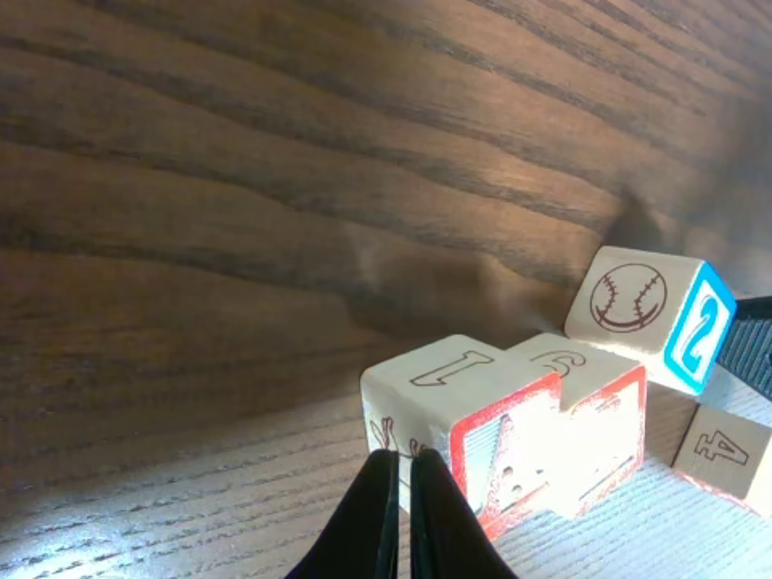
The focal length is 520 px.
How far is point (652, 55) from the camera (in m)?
0.154
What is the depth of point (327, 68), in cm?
9.6
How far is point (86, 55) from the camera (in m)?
0.074
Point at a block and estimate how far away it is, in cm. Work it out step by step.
Pixel: (652, 311)
Endpoints: (584, 281), (724, 340)
Apparent size = √((724 − 584)² + (340 − 281)²) = 152 px
True size ≈ 4.2 cm
Distance = focal length × true size ÷ apparent size = 520 × 4.2 ÷ 152 = 14.4 cm
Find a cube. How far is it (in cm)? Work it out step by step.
Pixel: (595, 457)
Endpoints: (571, 340), (609, 493)
Apparent size = √((609 − 571)² + (493 − 340)²) = 158 px
True size ≈ 3.8 cm
Distance = focal length × true size ÷ apparent size = 520 × 3.8 ÷ 158 = 12.5 cm
